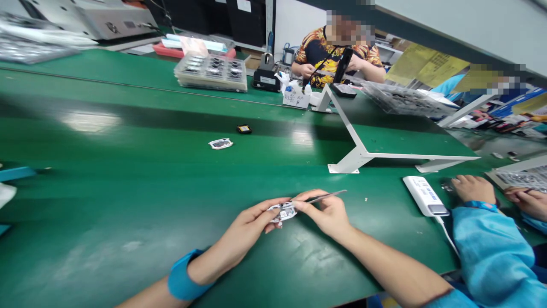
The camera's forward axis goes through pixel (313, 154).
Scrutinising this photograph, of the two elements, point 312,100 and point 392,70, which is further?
point 312,100

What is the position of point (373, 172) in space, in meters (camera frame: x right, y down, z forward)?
(0.194, 0.079, 0.436)

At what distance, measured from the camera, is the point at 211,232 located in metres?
0.238

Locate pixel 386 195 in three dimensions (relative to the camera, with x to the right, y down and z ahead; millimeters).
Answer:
(209, 159, 387)

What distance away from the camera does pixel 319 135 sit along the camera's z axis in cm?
52.9

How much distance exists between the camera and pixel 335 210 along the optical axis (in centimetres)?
23.3

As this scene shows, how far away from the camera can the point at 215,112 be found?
18.44 inches

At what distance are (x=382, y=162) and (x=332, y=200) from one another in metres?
0.321

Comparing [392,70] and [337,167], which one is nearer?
[337,167]

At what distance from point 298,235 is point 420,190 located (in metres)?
0.375

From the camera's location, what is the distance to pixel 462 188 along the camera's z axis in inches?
17.06

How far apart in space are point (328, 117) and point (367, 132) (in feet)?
1.089

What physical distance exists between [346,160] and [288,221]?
0.230 meters

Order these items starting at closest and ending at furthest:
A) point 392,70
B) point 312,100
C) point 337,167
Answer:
point 337,167
point 392,70
point 312,100

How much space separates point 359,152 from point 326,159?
0.142 m

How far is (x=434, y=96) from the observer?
733 mm

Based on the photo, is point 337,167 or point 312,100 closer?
point 337,167

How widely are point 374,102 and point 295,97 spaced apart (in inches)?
12.59

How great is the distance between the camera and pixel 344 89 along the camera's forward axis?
0.486 m

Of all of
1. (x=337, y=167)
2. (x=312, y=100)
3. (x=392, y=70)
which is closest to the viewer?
(x=337, y=167)

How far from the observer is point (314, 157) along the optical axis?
1.407 ft

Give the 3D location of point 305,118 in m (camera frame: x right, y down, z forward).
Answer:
(-0.033, -0.204, 0.582)

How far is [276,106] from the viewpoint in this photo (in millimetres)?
578
